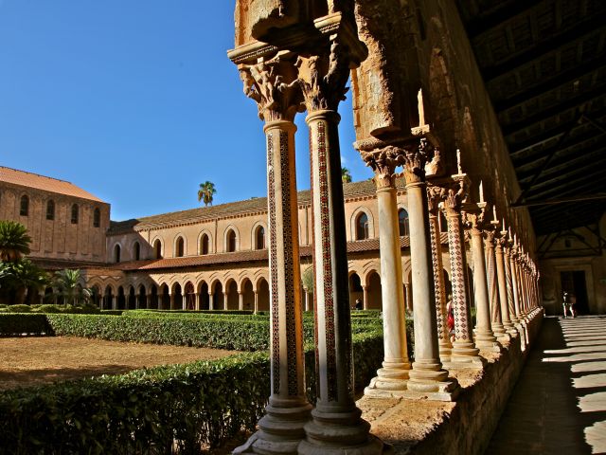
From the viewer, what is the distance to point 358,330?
11.9 m

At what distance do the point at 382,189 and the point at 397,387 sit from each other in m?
2.07

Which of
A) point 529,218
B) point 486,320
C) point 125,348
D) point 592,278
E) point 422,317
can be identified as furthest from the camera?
point 592,278

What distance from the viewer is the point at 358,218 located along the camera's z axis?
31234mm

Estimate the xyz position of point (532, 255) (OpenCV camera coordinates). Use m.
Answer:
(12.26, 1.49, 25.30)

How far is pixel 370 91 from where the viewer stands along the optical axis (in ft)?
16.8

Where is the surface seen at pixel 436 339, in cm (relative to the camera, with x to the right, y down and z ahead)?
(141, 118, 500)

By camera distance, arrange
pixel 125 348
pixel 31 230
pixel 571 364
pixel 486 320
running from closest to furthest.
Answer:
1. pixel 486 320
2. pixel 571 364
3. pixel 125 348
4. pixel 31 230

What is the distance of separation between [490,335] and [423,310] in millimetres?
3659

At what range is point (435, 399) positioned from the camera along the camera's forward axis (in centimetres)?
429

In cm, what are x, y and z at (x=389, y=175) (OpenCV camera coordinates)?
(97, -58, 531)

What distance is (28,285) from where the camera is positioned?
3167cm

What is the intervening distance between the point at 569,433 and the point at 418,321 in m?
2.30

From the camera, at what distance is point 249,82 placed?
3.51m

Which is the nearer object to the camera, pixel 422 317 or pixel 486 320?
pixel 422 317

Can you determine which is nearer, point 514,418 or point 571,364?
point 514,418

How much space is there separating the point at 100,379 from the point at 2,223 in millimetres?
34101

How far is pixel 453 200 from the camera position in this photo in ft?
23.5

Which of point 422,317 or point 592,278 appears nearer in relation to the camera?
point 422,317

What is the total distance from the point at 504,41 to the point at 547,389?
7.34m

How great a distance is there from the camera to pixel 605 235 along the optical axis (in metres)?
31.0

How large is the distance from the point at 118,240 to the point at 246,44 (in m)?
45.8

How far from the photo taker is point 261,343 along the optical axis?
48.9ft
